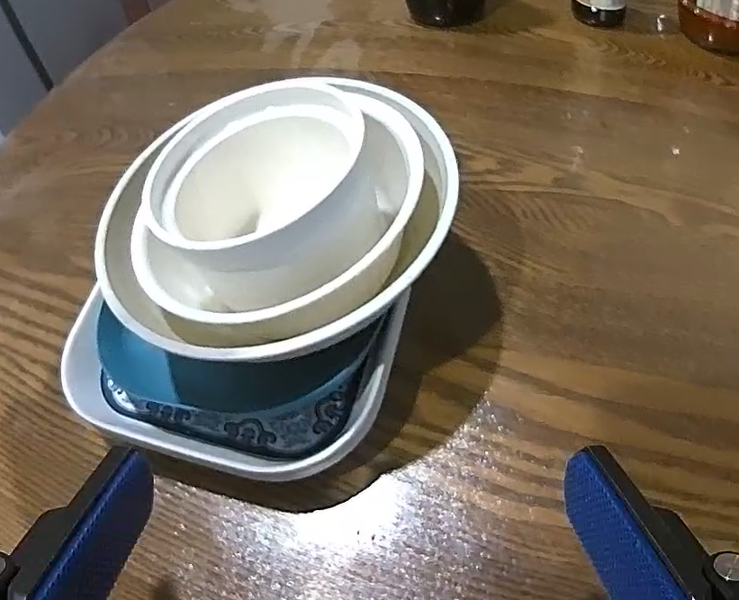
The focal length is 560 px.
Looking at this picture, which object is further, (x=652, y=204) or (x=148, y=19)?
(x=148, y=19)

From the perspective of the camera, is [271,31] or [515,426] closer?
[515,426]

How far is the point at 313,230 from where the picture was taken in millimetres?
170

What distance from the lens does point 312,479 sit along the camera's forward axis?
0.209 metres

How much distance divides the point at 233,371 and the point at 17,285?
0.190 metres

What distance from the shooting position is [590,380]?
0.214 metres

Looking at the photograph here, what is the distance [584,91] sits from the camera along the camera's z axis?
1.060 feet

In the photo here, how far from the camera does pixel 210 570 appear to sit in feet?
0.628

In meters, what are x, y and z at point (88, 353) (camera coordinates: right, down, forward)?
(-0.132, 0.026, 0.237)

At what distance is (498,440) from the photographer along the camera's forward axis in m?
0.207

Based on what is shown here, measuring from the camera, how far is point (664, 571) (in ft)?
0.231

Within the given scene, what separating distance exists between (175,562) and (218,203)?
0.146 metres

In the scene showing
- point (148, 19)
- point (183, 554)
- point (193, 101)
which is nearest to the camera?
point (183, 554)

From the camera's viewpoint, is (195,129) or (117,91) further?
(117,91)

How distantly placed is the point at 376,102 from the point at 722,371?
0.188m

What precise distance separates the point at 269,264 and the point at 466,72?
24.9 centimetres

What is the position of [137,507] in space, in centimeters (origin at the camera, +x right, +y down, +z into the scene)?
(-4.7, 4.2, 10.0)

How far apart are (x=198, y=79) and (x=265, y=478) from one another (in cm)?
33.0

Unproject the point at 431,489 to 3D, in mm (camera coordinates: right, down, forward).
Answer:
(24, 71, 200)

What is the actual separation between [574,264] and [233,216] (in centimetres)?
15.5

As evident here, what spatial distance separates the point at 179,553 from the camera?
0.644 ft

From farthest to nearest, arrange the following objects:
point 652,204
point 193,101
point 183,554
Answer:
point 193,101
point 652,204
point 183,554

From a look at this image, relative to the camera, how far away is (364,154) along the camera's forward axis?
0.602ft
